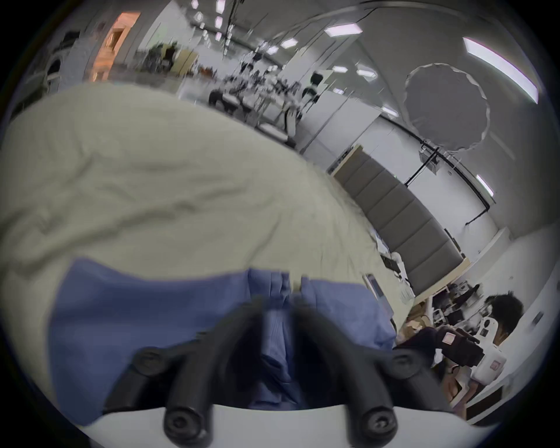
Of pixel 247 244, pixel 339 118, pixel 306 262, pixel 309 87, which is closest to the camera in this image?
pixel 247 244

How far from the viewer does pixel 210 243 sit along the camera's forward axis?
0.198 m

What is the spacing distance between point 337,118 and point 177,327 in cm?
378.1

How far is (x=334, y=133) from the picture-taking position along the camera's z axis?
2.831m

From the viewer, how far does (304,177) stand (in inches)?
27.93

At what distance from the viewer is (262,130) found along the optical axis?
7.425 feet

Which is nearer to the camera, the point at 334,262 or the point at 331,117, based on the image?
the point at 334,262

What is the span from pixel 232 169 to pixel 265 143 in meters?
0.484

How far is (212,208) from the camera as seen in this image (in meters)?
0.241

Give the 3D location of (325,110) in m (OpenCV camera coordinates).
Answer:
(1.035, -2.632, 3.159)

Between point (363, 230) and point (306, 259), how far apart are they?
0.562m

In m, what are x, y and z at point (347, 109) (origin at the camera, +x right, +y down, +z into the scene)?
(1.361, -2.320, 2.639)

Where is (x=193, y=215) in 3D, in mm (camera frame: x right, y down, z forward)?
(-120, -13, 208)

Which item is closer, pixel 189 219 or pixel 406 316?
pixel 189 219

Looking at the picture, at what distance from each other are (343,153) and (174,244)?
302.5 centimetres

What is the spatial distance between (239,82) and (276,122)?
1918 mm

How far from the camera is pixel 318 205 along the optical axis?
1.866 ft

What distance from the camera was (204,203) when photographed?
0.779 ft

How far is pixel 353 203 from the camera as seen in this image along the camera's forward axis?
103.2 cm

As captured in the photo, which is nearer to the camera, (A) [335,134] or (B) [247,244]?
(B) [247,244]

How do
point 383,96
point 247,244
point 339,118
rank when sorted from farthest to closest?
point 383,96 → point 339,118 → point 247,244

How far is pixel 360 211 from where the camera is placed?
3.284ft

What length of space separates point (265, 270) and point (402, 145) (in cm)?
898.5
